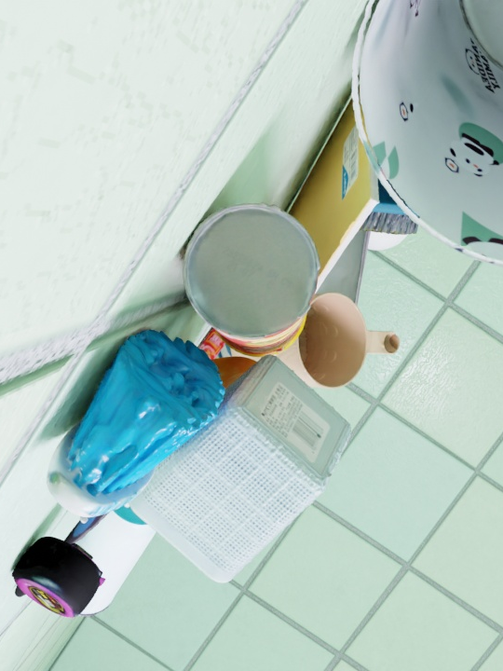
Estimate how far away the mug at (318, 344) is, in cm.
79.0
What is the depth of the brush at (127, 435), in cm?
53.4
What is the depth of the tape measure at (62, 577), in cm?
59.3
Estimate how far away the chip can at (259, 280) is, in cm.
52.9
